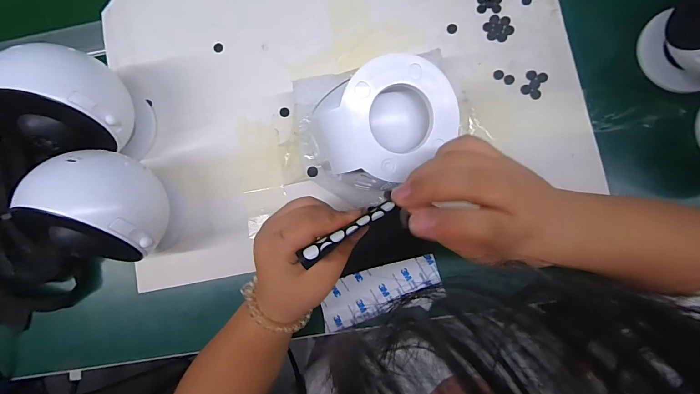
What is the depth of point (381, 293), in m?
0.332
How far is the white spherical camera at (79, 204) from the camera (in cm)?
28.0
